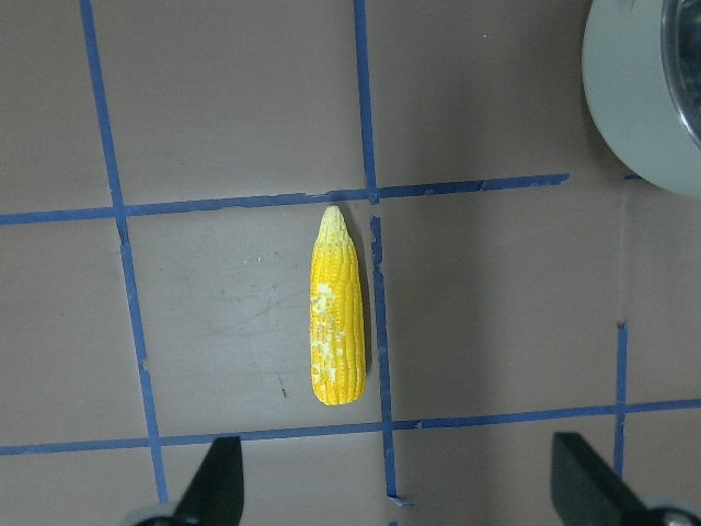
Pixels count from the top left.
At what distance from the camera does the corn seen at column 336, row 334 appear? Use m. About 0.465 m from the camera.
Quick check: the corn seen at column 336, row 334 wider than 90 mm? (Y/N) N
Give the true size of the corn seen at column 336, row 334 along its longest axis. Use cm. I'd guess 18.5 cm.
